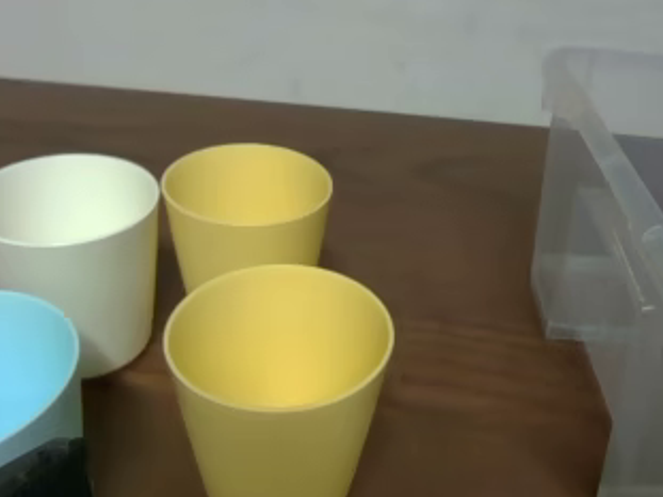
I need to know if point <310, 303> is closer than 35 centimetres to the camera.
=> yes
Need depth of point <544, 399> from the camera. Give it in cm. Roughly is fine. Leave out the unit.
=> 33
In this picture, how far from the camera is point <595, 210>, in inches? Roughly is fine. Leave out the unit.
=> 11
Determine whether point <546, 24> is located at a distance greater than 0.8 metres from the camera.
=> no
